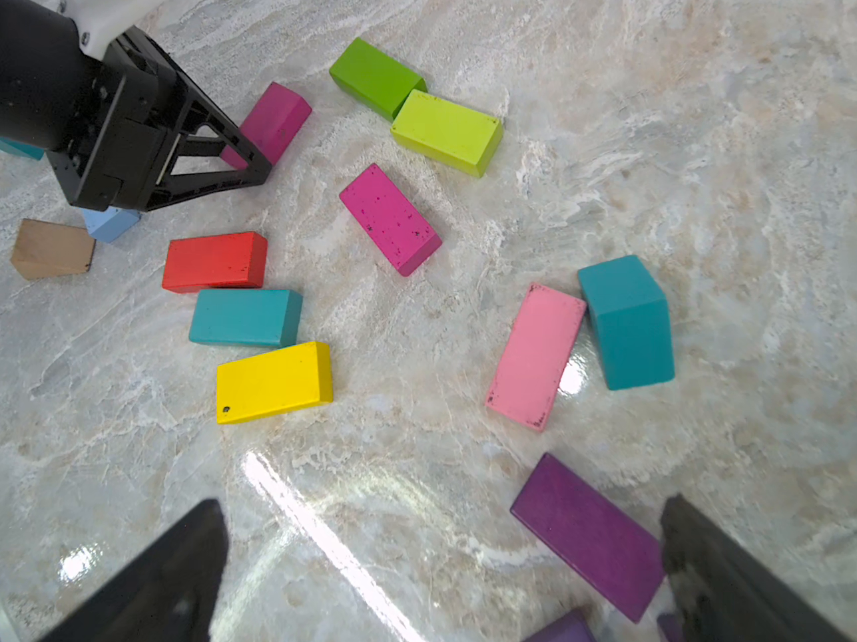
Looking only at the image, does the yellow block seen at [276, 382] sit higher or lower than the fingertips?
higher
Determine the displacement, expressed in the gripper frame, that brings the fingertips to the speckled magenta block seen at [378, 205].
left: 43 mm, then up: 4 mm, then forward: 178 mm
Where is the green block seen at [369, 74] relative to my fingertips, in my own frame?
left: 54 mm, then up: 63 mm, then forward: 240 mm
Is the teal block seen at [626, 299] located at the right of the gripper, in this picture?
yes
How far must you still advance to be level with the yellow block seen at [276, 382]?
approx. 122 mm
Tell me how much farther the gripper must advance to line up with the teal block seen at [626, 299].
approx. 110 mm
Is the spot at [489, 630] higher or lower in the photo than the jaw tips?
lower
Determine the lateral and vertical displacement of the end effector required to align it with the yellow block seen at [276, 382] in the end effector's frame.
left: 93 mm, then down: 68 mm
